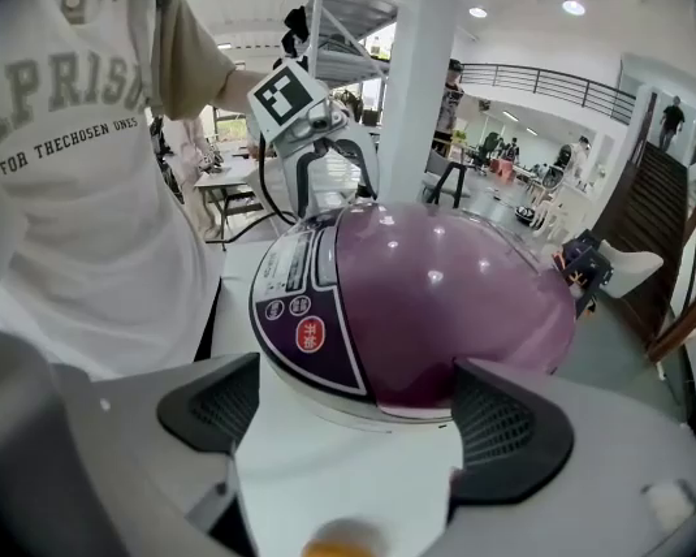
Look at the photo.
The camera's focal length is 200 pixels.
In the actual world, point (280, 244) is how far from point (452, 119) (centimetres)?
Somewhere around 263 centimetres.
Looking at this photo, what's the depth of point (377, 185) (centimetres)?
Estimated at 25 centimetres.
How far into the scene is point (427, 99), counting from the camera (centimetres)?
Estimated at 75 centimetres.
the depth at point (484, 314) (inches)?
4 inches, roughly.
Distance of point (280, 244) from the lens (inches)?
That's 8 inches.
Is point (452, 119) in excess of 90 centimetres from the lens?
Yes
